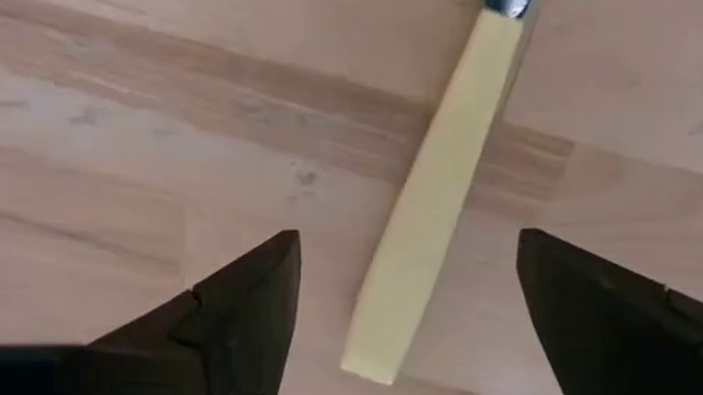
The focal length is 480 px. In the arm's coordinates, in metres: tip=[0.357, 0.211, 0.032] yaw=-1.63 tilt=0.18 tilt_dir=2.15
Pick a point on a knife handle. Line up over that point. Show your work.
Knife handle: at (404, 272)
Where the gripper would land: (414, 183)
Error right in the picture ≈ -0.001 m
Error up in the picture ≈ -0.029 m
Picture right, in the arm's axes = (cos(yaw), sin(yaw)) = (cos(-1.63), sin(-1.63)) = (-0.059, -0.998)
Picture up, in the arm's axes = (-sin(yaw), cos(yaw)) = (0.998, -0.059)
Move = error right × picture right + error up × picture up = -0.001 × (-0.059, -0.998) + (-0.029) × (0.998, -0.059) = (-0.029, 0.003) m
Target = tip + move = (0.357, 0.211) + (-0.029, 0.003) = (0.328, 0.214) m
Length of the move = √((-0.029)² + 0.003²) = 0.029 m
Lined up to begin with (within 0.02 m)? 0.029 ≥ 0.02, so no
